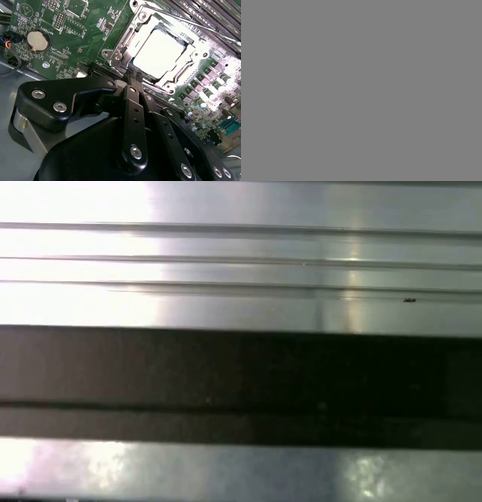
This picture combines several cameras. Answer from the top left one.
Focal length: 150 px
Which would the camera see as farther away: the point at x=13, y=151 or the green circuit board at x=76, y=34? point at x=13, y=151
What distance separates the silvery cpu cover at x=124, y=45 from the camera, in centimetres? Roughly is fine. 15
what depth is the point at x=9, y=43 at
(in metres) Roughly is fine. 0.14
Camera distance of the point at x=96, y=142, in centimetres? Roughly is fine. 7
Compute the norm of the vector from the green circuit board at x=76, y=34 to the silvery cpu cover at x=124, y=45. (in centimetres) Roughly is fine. 5
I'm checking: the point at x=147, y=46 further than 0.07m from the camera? yes
